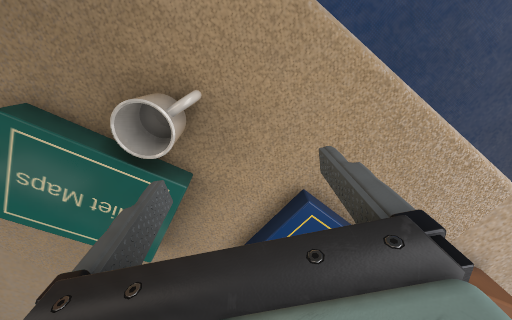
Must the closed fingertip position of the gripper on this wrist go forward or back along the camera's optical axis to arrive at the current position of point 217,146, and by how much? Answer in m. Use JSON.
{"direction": "forward", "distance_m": 0.147}

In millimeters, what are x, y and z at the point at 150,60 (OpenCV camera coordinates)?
(-125, -118, 248)

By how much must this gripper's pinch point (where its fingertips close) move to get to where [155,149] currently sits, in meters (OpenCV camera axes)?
(-0.110, -0.024, 0.098)

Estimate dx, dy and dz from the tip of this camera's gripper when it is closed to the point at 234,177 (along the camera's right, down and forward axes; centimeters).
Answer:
(-2.3, 1.5, 16.9)

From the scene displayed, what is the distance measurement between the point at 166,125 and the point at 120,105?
2.73 inches

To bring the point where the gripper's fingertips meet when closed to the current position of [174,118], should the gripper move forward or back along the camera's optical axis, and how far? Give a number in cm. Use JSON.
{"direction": "forward", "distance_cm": 7.8}

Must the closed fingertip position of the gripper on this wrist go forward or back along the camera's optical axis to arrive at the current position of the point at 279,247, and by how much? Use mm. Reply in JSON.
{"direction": "back", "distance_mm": 91}

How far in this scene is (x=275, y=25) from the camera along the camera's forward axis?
0.240 m

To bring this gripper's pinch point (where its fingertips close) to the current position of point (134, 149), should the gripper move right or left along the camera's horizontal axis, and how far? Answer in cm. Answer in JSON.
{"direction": "left", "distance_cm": 12.8}

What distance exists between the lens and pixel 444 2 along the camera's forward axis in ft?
3.353

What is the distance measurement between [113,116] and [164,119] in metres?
0.065

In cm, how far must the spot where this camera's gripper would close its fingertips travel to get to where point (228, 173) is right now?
16.9

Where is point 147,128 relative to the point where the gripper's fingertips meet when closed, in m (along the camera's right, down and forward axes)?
(-0.133, -0.053, 0.124)

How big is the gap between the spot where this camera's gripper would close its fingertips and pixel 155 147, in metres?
0.155

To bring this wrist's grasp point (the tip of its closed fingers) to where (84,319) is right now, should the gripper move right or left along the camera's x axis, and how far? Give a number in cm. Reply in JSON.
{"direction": "left", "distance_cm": 3.4}

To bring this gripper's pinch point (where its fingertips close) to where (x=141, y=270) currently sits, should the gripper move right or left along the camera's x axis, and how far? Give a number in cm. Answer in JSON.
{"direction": "left", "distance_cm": 2.5}

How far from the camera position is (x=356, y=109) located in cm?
28.6

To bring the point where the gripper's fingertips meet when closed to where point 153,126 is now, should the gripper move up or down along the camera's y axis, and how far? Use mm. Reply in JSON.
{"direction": "up", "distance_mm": 55}

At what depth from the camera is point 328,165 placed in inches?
5.14

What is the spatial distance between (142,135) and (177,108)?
79 millimetres
